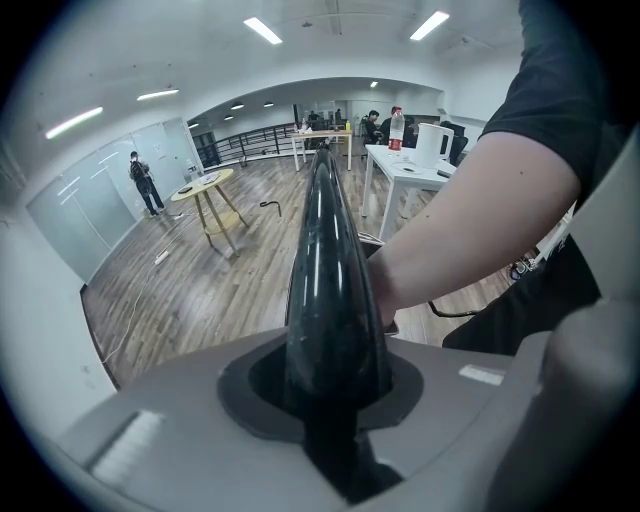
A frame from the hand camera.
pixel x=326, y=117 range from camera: 3.71 m
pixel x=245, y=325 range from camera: 0.92 m
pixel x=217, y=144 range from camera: 3.83 m
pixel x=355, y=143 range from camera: 4.42 m
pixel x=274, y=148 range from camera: 4.11 m
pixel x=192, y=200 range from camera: 2.64 m
